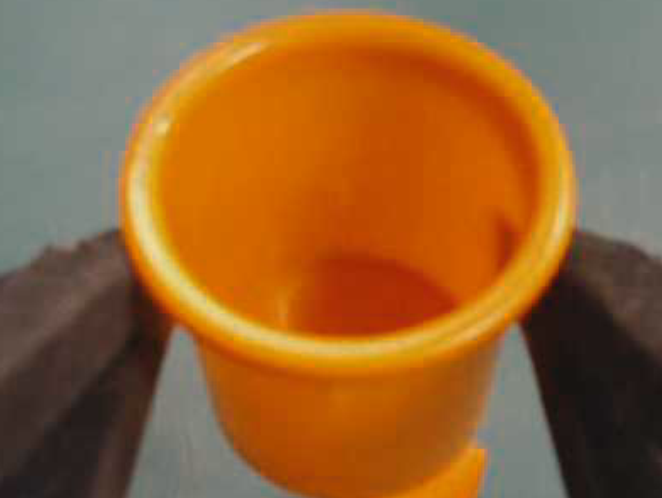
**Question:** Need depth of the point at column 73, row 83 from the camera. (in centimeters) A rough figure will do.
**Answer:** 34

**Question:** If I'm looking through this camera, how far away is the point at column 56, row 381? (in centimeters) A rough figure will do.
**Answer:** 12

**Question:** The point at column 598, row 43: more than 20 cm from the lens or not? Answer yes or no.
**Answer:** yes

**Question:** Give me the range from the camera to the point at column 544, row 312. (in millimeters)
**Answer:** 146

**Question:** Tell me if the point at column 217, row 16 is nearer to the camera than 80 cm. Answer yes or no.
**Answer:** yes

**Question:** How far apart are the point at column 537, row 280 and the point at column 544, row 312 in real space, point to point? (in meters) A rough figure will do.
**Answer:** 0.03

